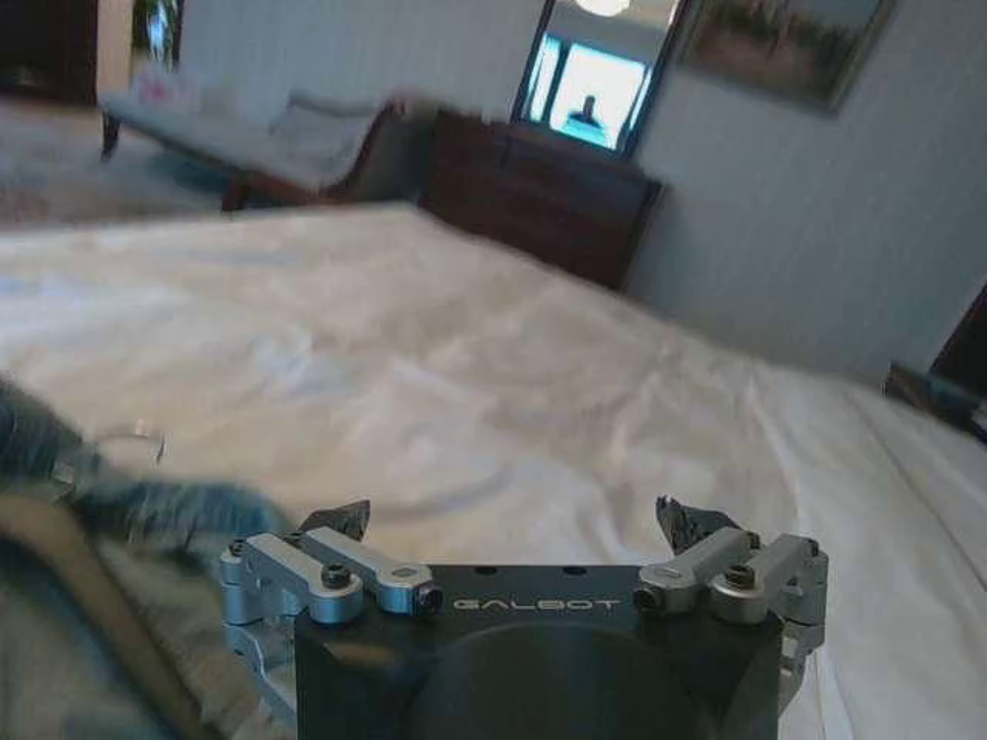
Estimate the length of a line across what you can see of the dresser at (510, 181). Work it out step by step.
Real span ~ 112.6 cm
Opposite edges: (435, 151), (640, 234)
Span in the image = sqrt((640 - 435)**2 + (234 - 151)**2) = 221 px
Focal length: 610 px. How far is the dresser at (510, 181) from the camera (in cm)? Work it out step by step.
Distance = focal length * real span / span in the image = 610 * 112.6 / 221 = 310.8 cm
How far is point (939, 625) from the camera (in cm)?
54.0
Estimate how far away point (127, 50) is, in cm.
458.8
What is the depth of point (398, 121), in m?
2.907
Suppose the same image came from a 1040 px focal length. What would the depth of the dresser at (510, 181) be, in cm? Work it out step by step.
Distance = focal length * real span / span in the image = 1040 * 112.6 / 221 = 529.9 cm
